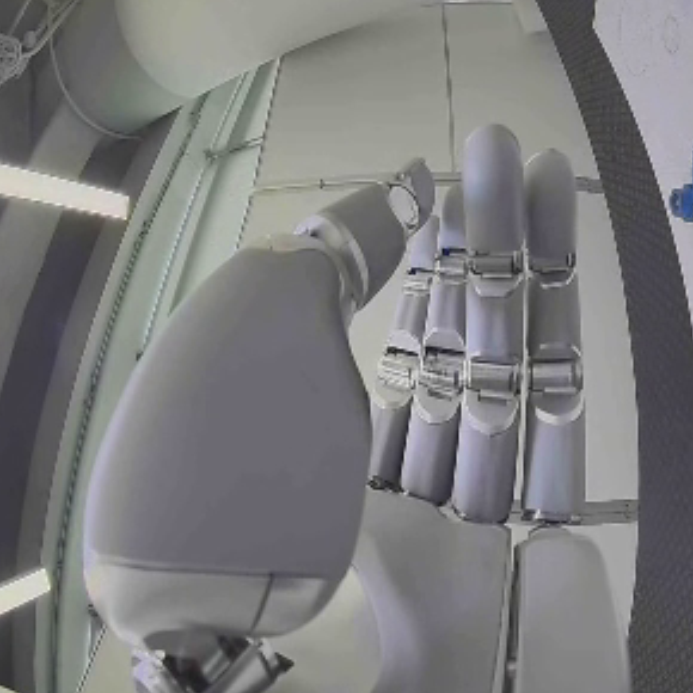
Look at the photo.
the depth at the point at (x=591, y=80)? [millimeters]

264 mm

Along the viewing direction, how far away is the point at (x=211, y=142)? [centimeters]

174.2 cm

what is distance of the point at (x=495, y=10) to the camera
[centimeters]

104.2 cm

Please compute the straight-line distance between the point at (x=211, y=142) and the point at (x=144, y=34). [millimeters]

765 mm

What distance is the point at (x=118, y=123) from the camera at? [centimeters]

138.9 cm

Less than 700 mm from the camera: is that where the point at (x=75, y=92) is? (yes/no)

no

